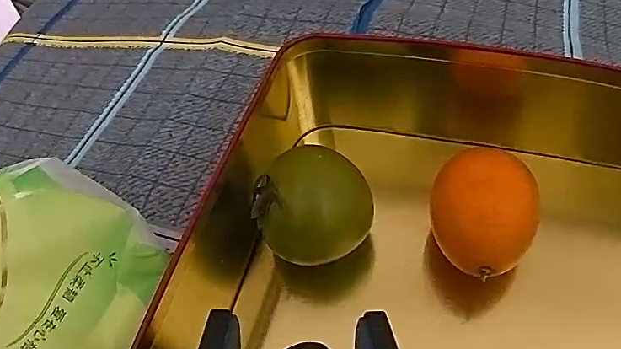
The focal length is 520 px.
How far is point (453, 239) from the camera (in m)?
0.145
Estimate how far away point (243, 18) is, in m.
0.265
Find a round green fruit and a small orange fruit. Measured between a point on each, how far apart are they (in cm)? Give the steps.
Round green fruit: at (313, 201), depth ≈ 15.0 cm
Small orange fruit: at (487, 197), depth ≈ 14.0 cm
Offset in the image plane ≈ 4.9 cm
Depth offset = 15.0 − 14.0 = 1.0 cm
Total distance = √(offset in the image plane² + depth offset²) = √(4.9² + 1.0²) = 5.0 cm
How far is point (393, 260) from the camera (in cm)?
16.9
